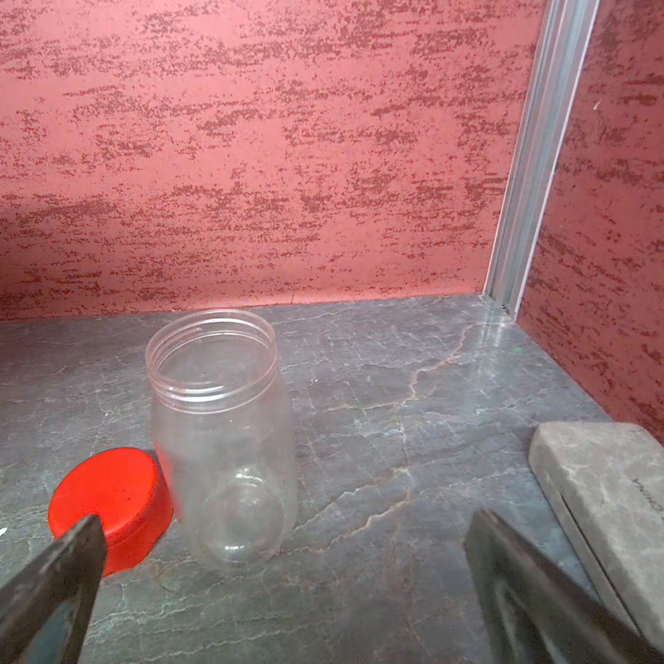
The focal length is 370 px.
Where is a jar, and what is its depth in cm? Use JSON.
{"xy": [219, 393], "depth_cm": 15.4}
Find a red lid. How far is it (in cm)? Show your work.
Location: (113, 487)
Edge pixels: (70, 471), (157, 538)
Size in the image = √((157 − 70)² + (538 − 471)²) = 110 px
Physical size ≈ 7.0 cm
Depth = focal length × physical size ÷ size in the image = 370 × 7.0 ÷ 110 = 23.5 cm
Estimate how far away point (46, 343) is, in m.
0.439
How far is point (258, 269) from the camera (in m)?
0.494
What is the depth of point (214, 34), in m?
0.375
